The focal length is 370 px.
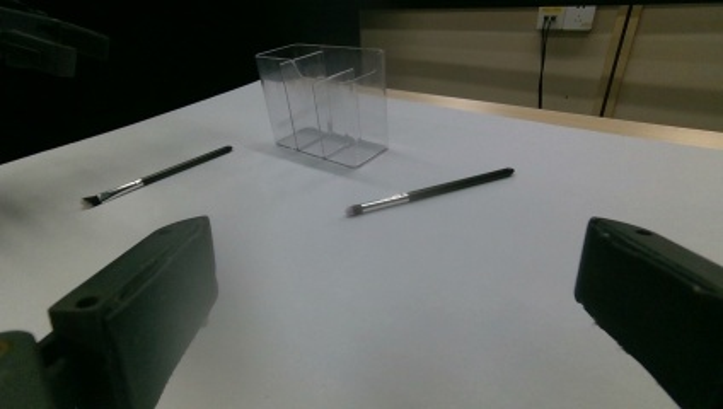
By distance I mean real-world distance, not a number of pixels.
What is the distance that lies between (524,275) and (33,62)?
387 mm

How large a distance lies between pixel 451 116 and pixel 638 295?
16.08 inches

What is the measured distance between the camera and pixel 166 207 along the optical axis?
0.337 m

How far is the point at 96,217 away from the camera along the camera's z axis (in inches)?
13.13

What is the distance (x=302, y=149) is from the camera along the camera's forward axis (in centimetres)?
40.1

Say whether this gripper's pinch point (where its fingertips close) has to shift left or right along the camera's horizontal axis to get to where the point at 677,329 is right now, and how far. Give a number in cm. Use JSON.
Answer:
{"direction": "right", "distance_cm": 4.7}

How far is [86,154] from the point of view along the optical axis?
0.466 m

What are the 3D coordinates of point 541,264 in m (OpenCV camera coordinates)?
(0.114, 0.039, 0.232)

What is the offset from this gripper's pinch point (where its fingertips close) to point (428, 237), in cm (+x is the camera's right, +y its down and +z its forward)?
(4.0, 1.8, 15.3)

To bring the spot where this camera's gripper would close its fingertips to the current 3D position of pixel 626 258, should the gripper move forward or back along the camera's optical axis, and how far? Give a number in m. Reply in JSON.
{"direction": "back", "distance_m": 0.039}

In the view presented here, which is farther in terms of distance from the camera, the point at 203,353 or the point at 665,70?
the point at 665,70

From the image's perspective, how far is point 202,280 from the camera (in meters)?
0.082

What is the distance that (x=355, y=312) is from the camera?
0.215 meters

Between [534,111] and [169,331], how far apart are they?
1.751 ft

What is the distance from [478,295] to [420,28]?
1.572 meters

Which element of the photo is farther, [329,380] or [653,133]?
[653,133]

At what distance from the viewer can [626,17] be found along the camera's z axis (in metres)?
1.164

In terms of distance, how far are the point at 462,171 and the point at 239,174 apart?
0.724 feet

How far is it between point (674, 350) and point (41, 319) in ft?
1.022

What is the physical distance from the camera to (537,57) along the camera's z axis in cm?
135.2

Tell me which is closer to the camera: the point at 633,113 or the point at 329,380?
the point at 329,380

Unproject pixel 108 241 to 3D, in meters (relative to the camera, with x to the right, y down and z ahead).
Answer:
(-0.206, 0.031, 0.300)

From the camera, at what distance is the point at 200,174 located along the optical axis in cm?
38.6

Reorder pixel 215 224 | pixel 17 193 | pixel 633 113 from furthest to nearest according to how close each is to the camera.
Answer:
1. pixel 633 113
2. pixel 17 193
3. pixel 215 224

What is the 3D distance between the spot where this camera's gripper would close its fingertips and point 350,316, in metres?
0.118

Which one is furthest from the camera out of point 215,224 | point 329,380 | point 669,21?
point 669,21

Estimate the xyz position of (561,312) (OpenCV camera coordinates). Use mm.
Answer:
(110, 60, 201)
